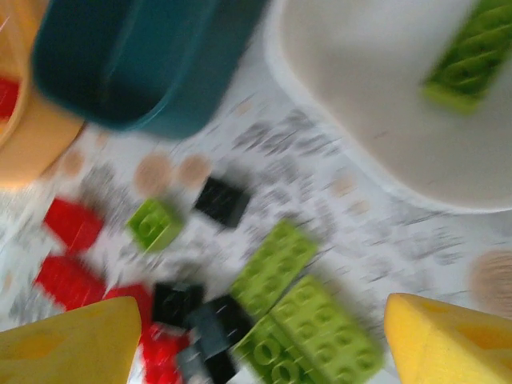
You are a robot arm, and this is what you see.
Q: width of the lime green brick near (x=285, y=252)?
A: Around 1.2 inches.
Q: width of the small green lego near (x=155, y=224)?
A: Around 1.4 inches.
Q: Estimate the physical length of the lime green brick near (x=285, y=252) from the picture.
A: Around 2.5 inches.
Q: Which one is closer up, the small green lego near (x=155, y=224) or the teal bin near (x=148, y=66)?
A: The small green lego.
